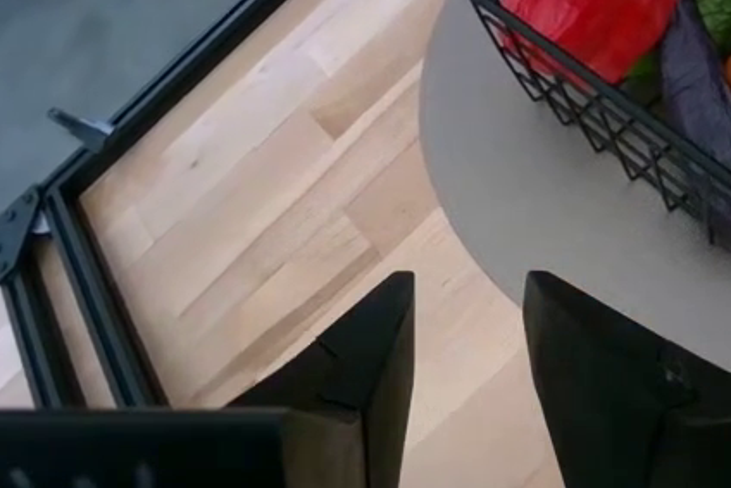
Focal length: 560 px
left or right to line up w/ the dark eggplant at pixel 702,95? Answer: right
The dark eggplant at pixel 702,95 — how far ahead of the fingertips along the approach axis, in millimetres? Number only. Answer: 155
